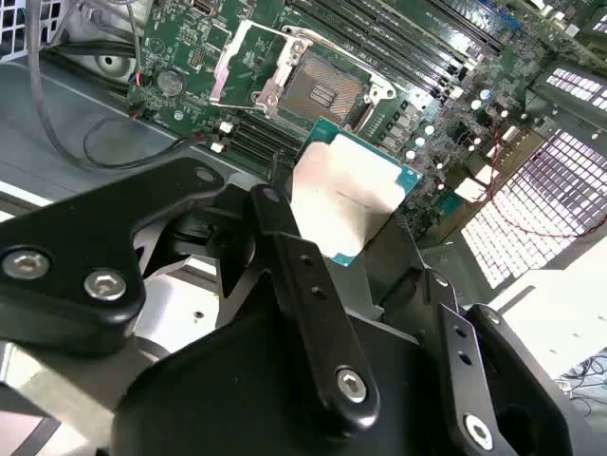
Of the two, the cover near 225,71 and point 371,226, which one is farther back? Format: JSON -> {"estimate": "cover near 225,71"}
am i right that point 434,442 is further from camera than the cpu near 346,195
Format: JSON -> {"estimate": false}
How far is point 351,105 from where the picture was taken (inches)? A rough figure will do. Format: JSON -> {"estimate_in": 12}
